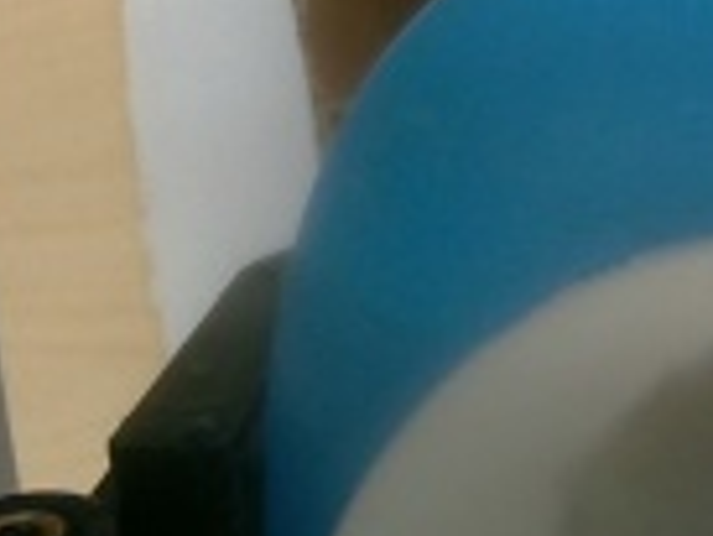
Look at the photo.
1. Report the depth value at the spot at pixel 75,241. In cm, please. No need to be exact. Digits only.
51
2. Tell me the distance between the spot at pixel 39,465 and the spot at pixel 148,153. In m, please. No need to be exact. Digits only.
0.15
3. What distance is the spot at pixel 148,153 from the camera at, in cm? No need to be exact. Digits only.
49
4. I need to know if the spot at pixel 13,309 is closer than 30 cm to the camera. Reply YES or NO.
NO
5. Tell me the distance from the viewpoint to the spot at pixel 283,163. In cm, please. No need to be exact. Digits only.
47
